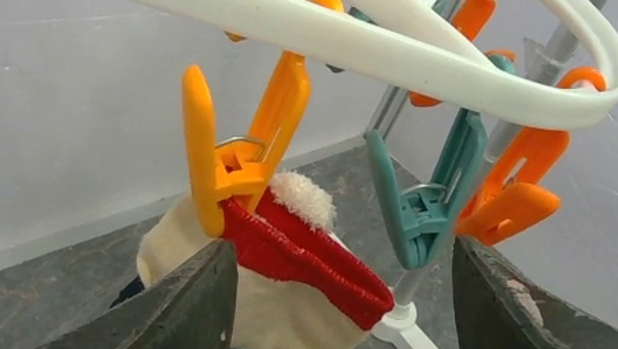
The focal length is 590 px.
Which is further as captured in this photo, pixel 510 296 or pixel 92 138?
pixel 92 138

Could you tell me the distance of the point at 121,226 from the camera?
649 mm

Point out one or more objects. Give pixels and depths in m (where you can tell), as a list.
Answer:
- teal clip [433,201]: 0.179 m
- orange clip [219,155]

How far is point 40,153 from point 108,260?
12.8cm

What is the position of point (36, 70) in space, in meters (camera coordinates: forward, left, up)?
(0.494, 0.219, 0.084)

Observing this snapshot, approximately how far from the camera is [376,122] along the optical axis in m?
0.969

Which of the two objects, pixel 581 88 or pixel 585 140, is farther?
pixel 585 140

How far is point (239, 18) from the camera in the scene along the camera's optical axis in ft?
0.411

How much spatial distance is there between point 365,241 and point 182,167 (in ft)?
0.809

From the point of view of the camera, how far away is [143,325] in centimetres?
9.2

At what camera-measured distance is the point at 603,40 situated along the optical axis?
190 mm

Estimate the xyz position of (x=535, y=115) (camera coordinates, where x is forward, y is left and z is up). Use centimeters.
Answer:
(14.9, -5.9, 1.5)

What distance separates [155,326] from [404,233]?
0.100 metres

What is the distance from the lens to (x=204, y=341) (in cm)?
11.5

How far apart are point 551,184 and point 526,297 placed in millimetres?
773

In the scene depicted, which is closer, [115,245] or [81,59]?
[81,59]

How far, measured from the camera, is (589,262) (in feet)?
2.613

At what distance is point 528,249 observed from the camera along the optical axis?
85.6 centimetres
